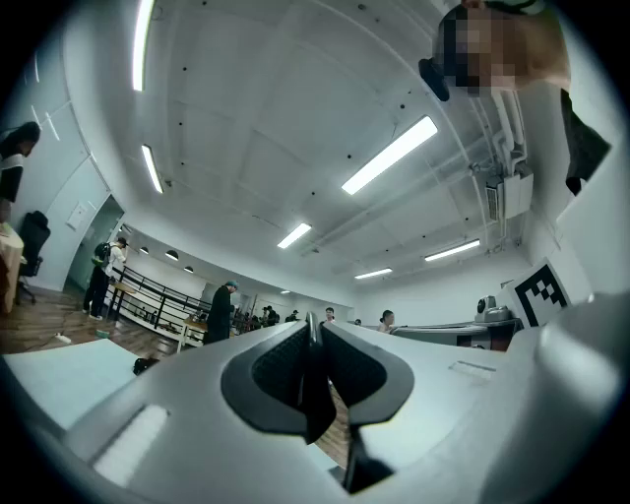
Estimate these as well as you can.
Give me the range from the camera to the spot at pixel (360, 249).
A: 651 cm
B: 419 cm
C: 1011 cm
=> B
Not the pixel distance, the real one: how far is the spot at pixel (360, 249) from the spot at pixel (264, 115)?
A: 382 cm
B: 810 cm
=> A
Distance of the spot at pixel (409, 162) relative to the spot at pixel (254, 207)?
A: 1613 cm
B: 572 cm
C: 340 cm
D: 960 cm
=> C
Give the depth of the spot at pixel (251, 137) relative to the camera.
A: 481 cm
B: 313 cm
C: 204 cm
=> C
Pick the nearer of the spot at pixel (409, 162) and the spot at pixel (294, 272).
A: the spot at pixel (409, 162)
B: the spot at pixel (294, 272)
=> A
How far is the spot at pixel (265, 136) from where the picture was taken?
A: 202 cm
B: 404 cm
=> A
Estimate depth: the spot at pixel (254, 207).
A: 669 cm
B: 352 cm
C: 185 cm
D: 1273 cm
=> B
How much distance separates the camera from the spot at pixel (264, 115)?
A: 172 cm
B: 269 cm
=> A
